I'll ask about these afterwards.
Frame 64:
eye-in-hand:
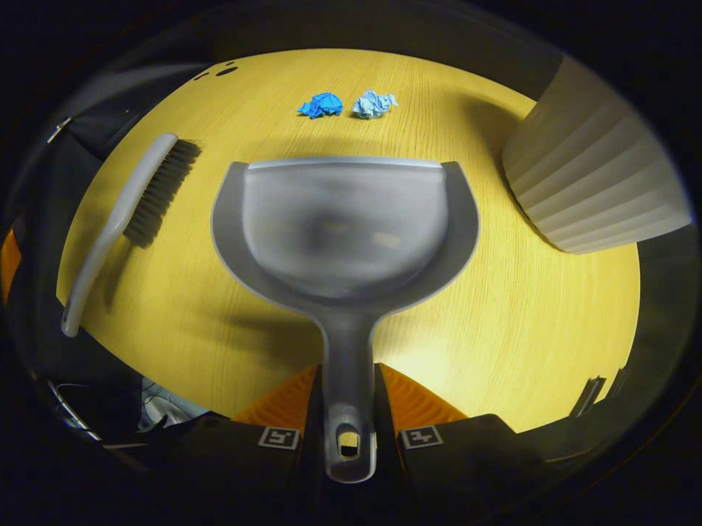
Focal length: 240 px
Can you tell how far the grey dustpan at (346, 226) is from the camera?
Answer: About 16.8 centimetres
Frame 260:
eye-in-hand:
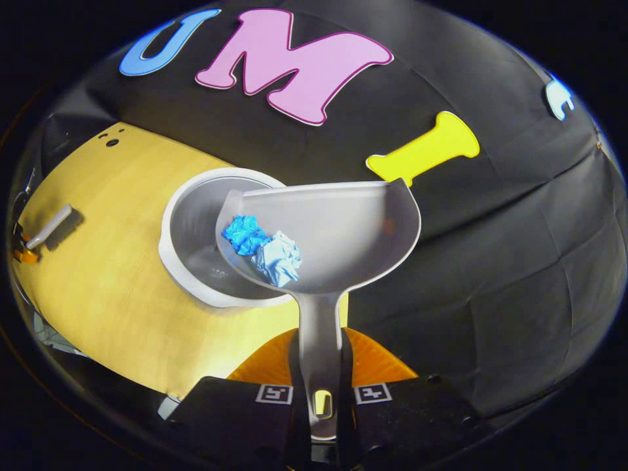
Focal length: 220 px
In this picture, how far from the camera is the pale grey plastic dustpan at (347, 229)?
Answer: About 17.9 centimetres
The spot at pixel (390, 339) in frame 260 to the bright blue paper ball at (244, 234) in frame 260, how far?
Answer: About 58.1 centimetres
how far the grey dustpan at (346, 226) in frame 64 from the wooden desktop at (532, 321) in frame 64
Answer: About 20.8 centimetres
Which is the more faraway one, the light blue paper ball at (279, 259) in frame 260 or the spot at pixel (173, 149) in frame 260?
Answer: The spot at pixel (173, 149) in frame 260
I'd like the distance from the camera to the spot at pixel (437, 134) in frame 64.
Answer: About 22.1 centimetres
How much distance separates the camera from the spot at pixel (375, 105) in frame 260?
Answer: About 31.4 centimetres
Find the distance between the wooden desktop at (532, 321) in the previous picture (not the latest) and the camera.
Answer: About 17.3 centimetres
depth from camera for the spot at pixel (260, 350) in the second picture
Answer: About 10.1 centimetres
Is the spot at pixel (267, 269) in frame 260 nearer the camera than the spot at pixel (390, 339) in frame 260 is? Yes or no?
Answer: Yes
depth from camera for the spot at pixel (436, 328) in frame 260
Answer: About 47.5 centimetres
